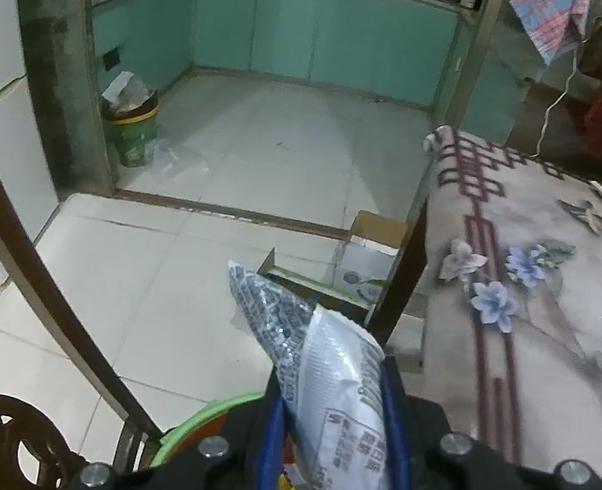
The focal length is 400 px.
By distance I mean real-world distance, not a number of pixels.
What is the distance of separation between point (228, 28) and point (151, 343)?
6.777 feet

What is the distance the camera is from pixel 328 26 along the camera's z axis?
2.196 m

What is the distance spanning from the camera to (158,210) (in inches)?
59.53

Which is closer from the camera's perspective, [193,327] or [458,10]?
[193,327]

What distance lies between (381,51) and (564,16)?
65.27 inches

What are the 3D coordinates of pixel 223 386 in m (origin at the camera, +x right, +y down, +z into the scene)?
(-0.218, 0.385, 1.038)

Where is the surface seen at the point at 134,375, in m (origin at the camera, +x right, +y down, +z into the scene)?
(-0.481, 0.361, 1.030)

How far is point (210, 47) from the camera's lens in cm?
241.2

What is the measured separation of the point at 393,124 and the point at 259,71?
97.7 cm

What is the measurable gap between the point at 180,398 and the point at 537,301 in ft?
3.031

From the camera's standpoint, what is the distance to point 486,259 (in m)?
0.426

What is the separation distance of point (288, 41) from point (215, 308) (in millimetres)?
1857

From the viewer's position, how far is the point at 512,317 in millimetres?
370

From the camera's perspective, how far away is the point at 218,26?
2.298 m

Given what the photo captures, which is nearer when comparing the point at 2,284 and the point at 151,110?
the point at 2,284

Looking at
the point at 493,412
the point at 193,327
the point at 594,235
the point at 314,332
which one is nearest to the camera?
the point at 314,332

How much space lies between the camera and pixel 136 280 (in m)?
1.266

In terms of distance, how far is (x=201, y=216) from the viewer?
1.513 metres

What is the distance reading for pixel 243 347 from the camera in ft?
3.724

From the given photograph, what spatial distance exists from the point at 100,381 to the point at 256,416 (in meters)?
0.406

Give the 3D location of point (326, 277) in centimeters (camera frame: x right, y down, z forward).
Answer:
(8.8, 10.9, 136.1)

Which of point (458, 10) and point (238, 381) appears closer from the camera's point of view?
point (238, 381)

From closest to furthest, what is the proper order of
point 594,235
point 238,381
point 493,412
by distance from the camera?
point 493,412 < point 594,235 < point 238,381
